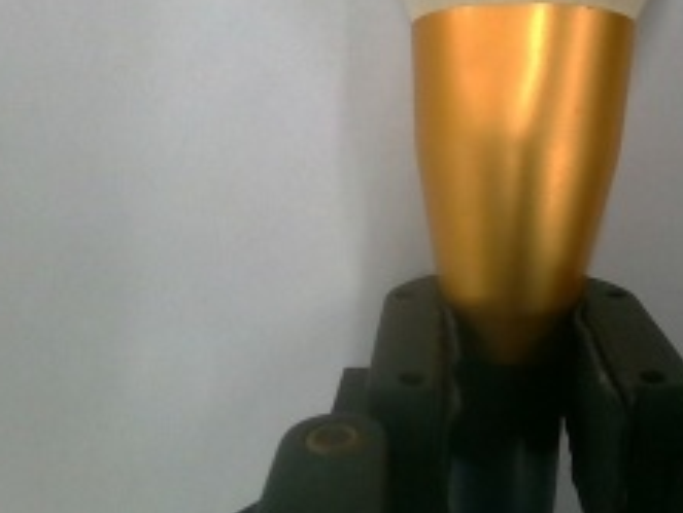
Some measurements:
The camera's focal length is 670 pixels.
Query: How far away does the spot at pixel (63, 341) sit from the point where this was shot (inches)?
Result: Along the camera's viewing axis, the spot at pixel (63, 341) is 4.4 inches out.
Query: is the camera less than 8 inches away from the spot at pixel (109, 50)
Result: yes
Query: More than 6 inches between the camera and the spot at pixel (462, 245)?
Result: no
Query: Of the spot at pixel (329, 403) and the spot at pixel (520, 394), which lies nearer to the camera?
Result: In the depth comparison of the spot at pixel (329, 403) and the spot at pixel (520, 394), the closer one is the spot at pixel (520, 394).
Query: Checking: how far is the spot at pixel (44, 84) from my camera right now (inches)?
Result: From the viewpoint of this photo, the spot at pixel (44, 84) is 4.4 inches away.
